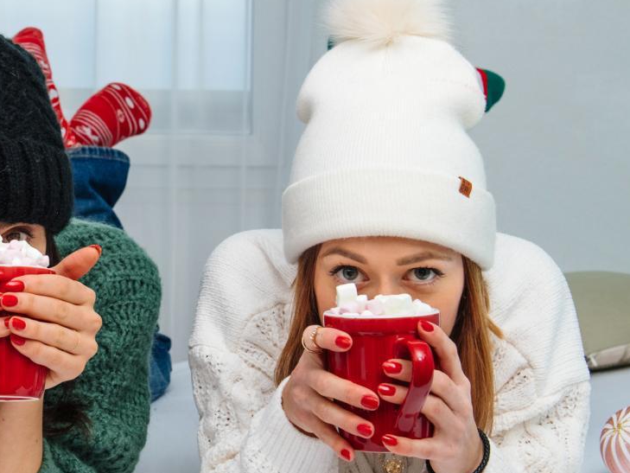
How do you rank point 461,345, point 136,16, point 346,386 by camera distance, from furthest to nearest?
point 136,16 > point 461,345 > point 346,386

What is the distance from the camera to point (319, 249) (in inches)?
43.4

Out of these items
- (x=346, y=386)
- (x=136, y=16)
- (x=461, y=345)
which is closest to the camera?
(x=346, y=386)

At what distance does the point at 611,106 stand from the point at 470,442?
213 centimetres

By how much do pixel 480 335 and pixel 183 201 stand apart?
1.71 metres

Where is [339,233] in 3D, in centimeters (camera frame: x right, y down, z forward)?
(2, 0, 104)

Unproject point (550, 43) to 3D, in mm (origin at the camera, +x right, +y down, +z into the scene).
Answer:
(631, -517, 2867)

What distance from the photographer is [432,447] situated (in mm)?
901

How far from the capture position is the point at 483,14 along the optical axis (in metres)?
2.83

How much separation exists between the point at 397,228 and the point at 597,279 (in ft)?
4.55

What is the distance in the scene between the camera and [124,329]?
125 cm

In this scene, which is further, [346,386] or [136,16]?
[136,16]

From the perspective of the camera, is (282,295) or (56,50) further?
(56,50)

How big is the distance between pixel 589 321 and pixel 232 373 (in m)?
1.09

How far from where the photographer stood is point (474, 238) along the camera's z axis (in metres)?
1.09

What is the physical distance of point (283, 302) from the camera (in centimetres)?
126

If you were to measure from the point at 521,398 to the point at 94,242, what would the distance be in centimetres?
57

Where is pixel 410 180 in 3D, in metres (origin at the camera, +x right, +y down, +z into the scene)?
(0.10, -0.06, 1.04)

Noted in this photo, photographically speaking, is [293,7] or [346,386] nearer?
[346,386]

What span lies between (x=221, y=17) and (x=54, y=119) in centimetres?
166

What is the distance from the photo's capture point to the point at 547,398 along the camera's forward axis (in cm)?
118

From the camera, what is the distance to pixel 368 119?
1.08 meters

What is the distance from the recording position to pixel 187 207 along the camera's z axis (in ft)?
9.01
